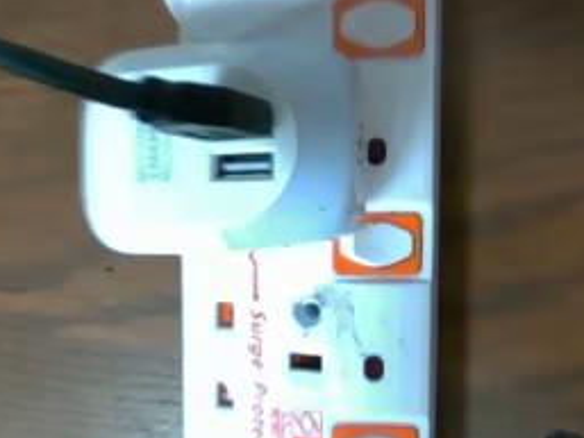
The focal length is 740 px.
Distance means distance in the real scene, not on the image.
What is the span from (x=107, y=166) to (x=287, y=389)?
7.5cm

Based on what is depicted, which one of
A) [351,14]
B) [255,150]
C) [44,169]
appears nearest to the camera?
[255,150]

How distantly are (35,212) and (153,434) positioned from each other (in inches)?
3.42

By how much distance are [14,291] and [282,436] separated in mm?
115

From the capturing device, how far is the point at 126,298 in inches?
9.44

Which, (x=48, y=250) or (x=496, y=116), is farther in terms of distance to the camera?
(x=48, y=250)

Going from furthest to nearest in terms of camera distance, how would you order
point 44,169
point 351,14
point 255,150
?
1. point 44,169
2. point 351,14
3. point 255,150

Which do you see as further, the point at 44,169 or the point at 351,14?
the point at 44,169

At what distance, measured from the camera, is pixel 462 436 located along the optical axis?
0.701 ft

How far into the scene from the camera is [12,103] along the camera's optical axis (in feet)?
0.817

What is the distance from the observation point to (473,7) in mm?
209

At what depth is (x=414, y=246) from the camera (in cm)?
19.4

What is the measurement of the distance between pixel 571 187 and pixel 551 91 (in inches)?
0.97

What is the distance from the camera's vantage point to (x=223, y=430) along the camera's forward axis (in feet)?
0.669

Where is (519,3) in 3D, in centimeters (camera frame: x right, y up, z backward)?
(5.6, 5.5, -20.7)

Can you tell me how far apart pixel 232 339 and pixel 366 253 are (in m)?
0.043

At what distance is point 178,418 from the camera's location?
0.236 m

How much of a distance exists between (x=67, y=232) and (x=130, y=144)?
8.4cm

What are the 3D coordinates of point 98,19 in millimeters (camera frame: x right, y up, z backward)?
(-64, 66, -239)

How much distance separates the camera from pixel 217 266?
0.202 metres

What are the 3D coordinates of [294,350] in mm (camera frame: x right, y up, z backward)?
(0, -35, -197)

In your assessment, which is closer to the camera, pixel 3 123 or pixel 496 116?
pixel 496 116

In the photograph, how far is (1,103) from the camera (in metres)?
0.250
